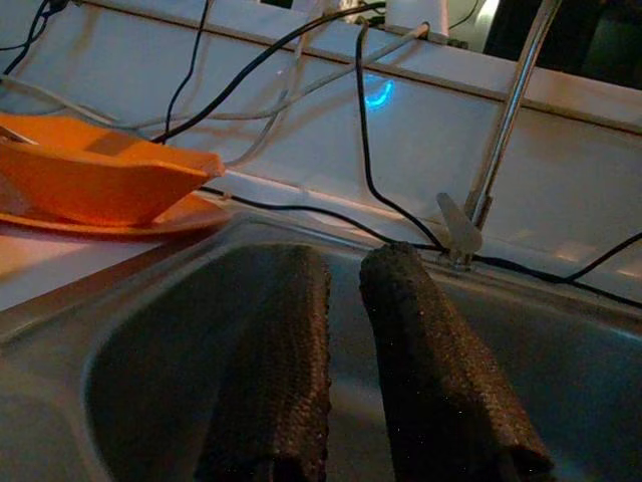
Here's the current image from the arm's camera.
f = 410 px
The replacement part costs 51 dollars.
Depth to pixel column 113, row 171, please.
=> Approximately 9.6 inches
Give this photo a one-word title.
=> Sink
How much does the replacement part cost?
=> The replacement part costs 51 dollars.
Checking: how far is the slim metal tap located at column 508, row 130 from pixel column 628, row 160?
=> Approximately 6.2 inches
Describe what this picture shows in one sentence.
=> Two dark, textured gripper fingers reach over a metal sink with a slim tap, with an orange bowl on a plate to the left and cables running along the white wall behind.
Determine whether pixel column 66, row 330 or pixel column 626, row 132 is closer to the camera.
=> Pixel column 66, row 330
